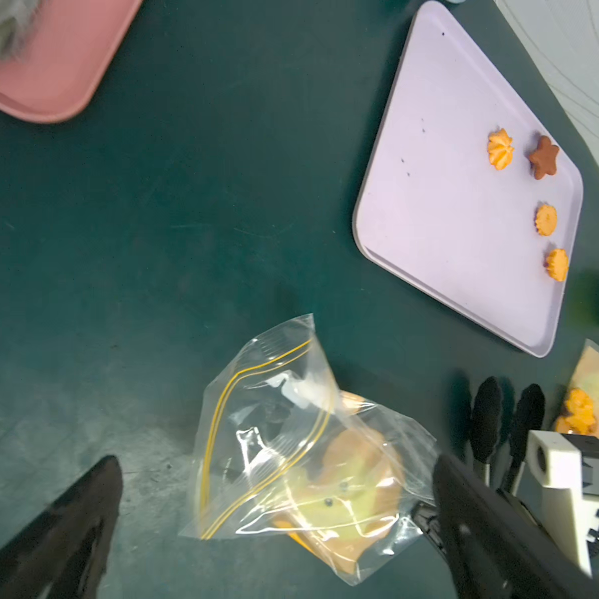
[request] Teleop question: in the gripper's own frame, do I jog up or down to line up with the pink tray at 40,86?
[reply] up
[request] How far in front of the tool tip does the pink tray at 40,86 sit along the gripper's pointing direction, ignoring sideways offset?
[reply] approx. 6.6 in
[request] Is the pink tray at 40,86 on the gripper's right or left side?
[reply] left
